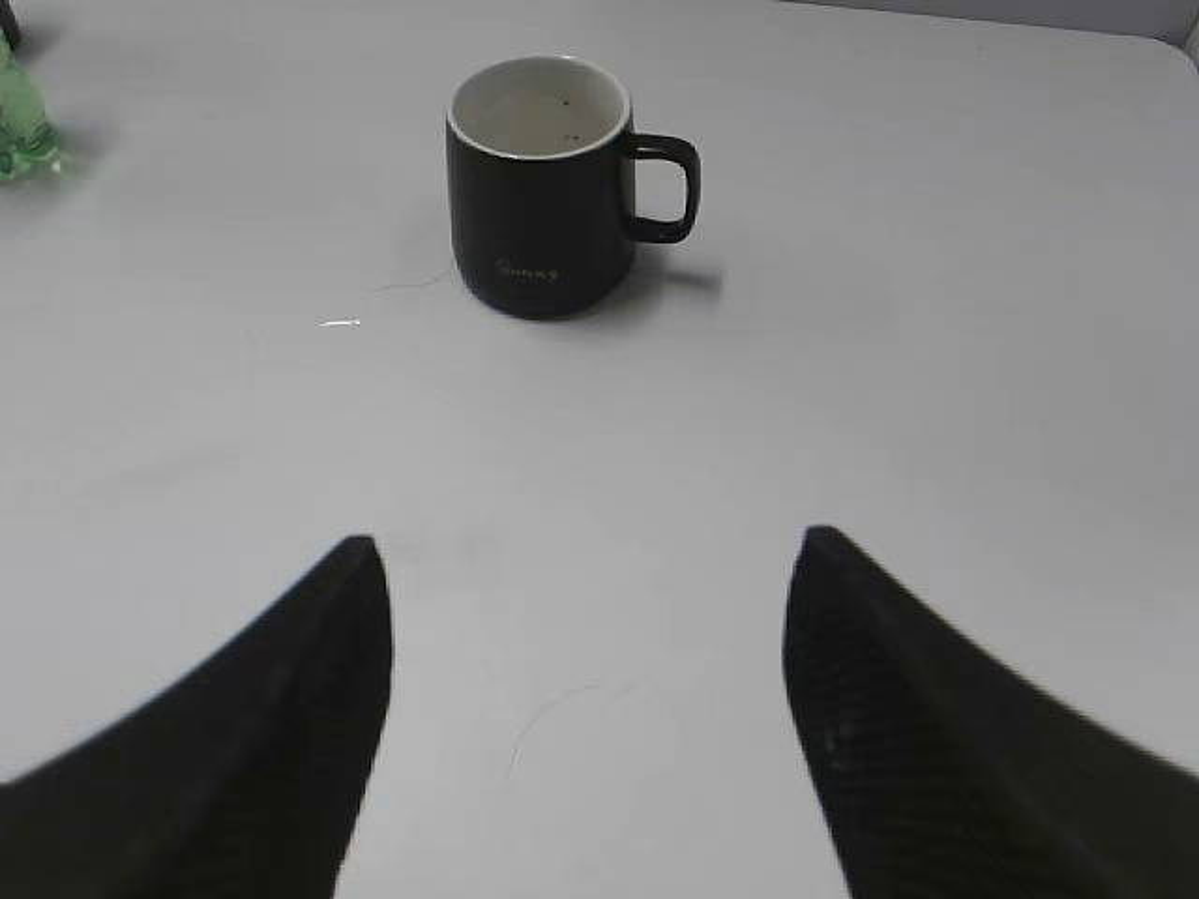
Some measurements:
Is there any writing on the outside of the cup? Yes, there is.
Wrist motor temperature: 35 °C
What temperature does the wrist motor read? 35 °C
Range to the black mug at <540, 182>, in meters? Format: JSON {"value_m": 0.370}
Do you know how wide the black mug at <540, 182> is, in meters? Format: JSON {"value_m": 0.111}
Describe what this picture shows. A dark mug with a pale interior stands on a light, smooth surface, with two dark gripper fingers in the foreground and part of a translucent green object at the left edge.
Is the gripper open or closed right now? It is open.
